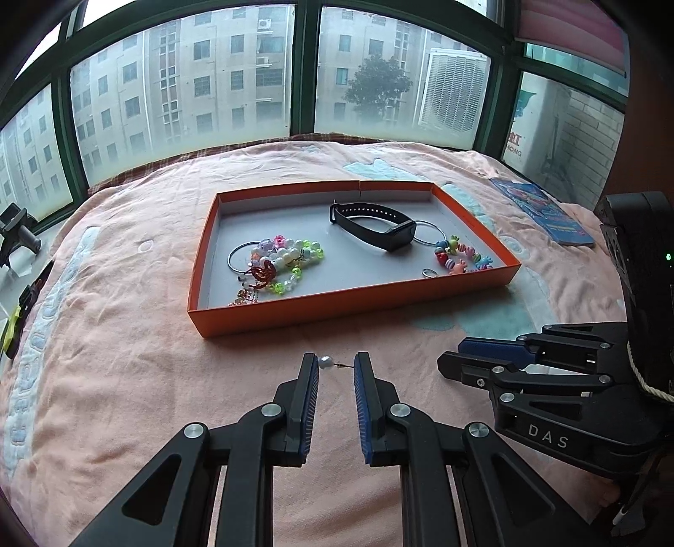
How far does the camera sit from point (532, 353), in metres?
0.126 metres
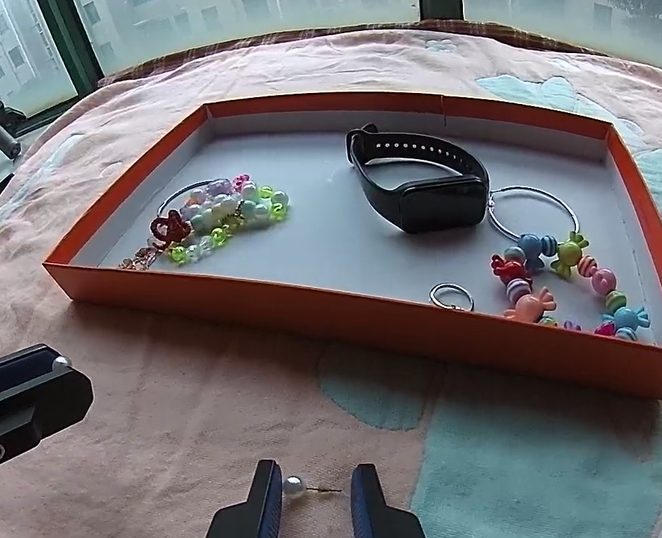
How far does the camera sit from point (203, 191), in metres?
0.250 metres
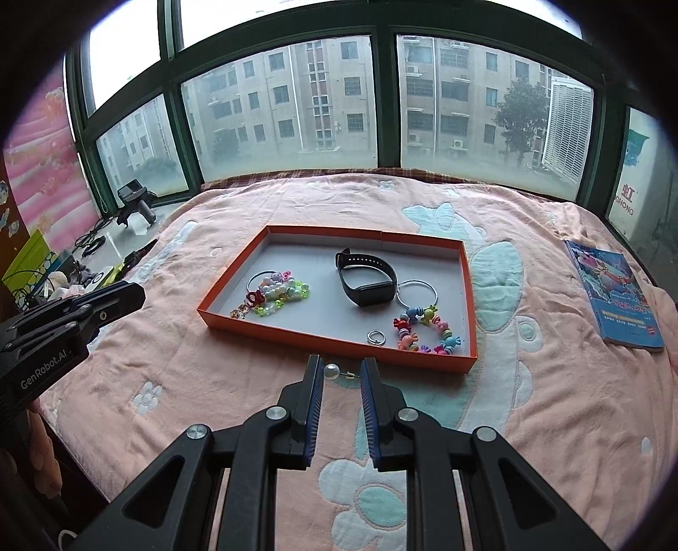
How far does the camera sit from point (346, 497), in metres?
0.151 metres
